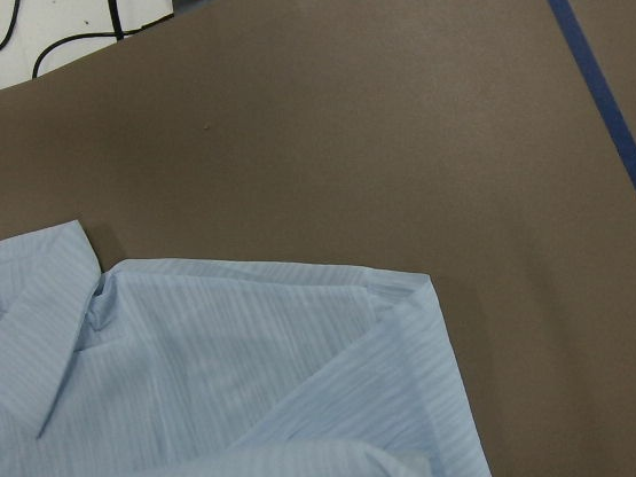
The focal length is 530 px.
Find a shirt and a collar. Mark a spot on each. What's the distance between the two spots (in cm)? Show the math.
Shirt: pixel (154, 375), depth ≈ 29.4 cm
Collar: pixel (49, 267), depth ≈ 31.0 cm
Offset in the image plane ≈ 9.0 cm
Depth offset = 31.0 − 29.4 = 1.6 cm
Distance = √(offset in the image plane² + depth offset²) = √(9.0² + 1.6²) = 9.1 cm
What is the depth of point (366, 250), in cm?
29.2
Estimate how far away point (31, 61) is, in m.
0.464
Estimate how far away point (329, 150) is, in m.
0.304
